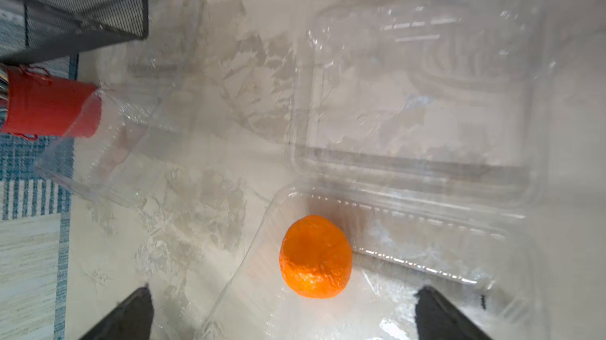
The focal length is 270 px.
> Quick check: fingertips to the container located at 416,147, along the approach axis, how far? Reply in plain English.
Looking down the gripper's axis, the fingertips are behind the container located at 416,147 by 12.7 cm.
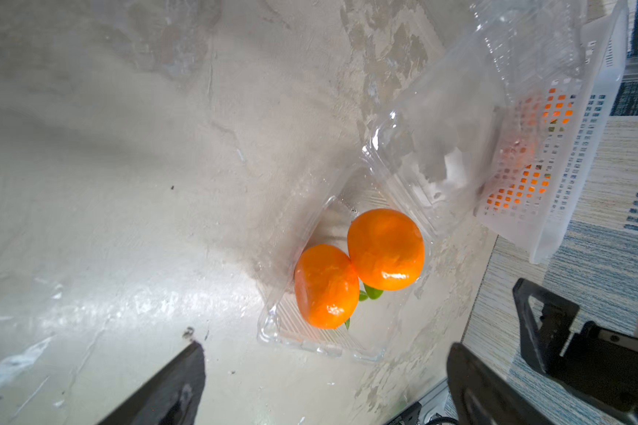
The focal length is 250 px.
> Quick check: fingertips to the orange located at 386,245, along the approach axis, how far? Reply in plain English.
Looking down the gripper's axis, the fingertips are behind the orange located at 386,245 by 9.1 cm.
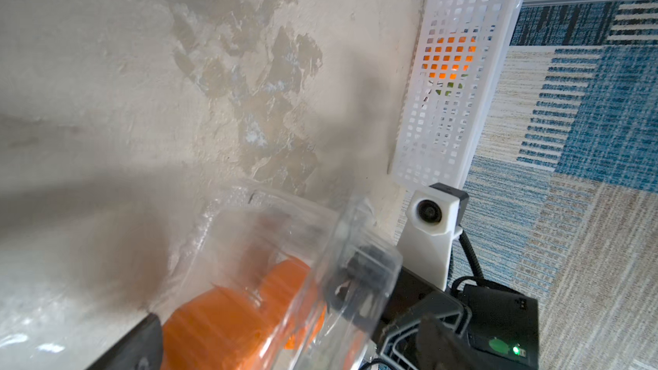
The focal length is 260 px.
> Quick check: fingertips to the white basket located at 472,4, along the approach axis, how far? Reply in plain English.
Looking down the gripper's axis, the fingertips are behind the white basket located at 472,4 by 31.6 cm.
